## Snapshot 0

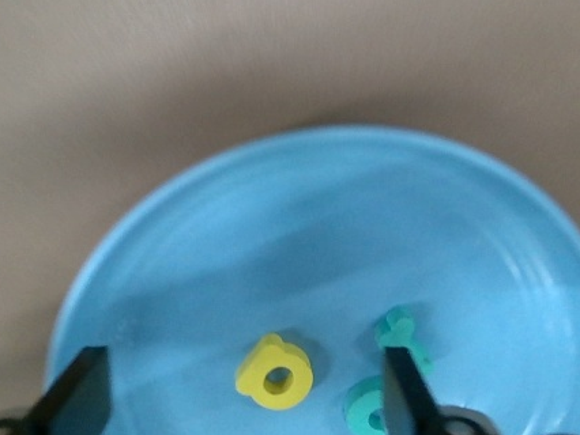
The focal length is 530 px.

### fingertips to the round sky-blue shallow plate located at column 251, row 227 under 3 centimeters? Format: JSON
{"value": false}

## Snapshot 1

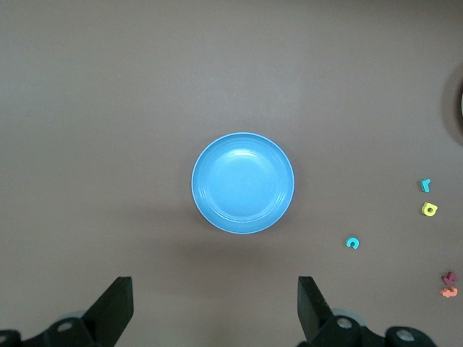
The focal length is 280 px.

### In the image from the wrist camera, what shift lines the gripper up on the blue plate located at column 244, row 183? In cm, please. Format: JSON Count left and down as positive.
{"left_cm": -3.0, "down_cm": -1.4}

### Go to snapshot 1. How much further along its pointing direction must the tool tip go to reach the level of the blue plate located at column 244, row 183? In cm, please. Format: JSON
{"value_cm": 39.8}

